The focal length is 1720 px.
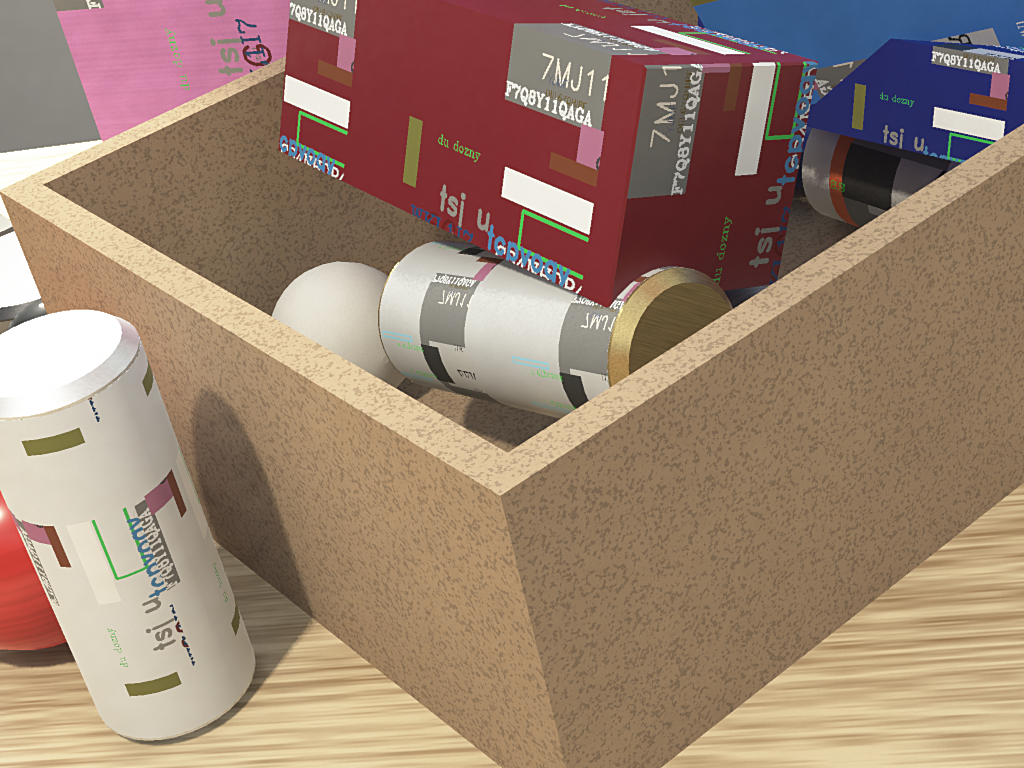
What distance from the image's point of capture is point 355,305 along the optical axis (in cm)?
64.9

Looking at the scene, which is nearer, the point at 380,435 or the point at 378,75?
the point at 380,435

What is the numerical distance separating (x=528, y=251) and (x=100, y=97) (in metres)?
0.400

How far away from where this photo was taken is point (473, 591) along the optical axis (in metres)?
0.463

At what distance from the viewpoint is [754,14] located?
24.11 inches

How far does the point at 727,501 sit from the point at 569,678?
6.6 cm

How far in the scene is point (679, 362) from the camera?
45.4cm

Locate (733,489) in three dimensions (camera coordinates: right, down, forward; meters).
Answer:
(0.061, 0.029, 0.477)

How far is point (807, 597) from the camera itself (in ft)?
1.696

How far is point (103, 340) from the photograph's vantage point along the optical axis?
19.45 inches

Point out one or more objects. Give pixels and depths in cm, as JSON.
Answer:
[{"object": "can", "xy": [530, 327], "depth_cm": 53.5}]

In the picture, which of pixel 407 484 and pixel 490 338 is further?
pixel 490 338

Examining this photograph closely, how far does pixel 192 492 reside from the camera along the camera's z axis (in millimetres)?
525

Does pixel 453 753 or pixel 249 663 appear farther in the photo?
pixel 249 663

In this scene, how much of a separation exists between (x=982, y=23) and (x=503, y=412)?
224 millimetres

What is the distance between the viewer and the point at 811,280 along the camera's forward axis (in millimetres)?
475

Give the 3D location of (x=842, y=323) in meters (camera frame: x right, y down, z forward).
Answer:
(0.093, -0.017, 0.483)

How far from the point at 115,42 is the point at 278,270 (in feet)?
0.659
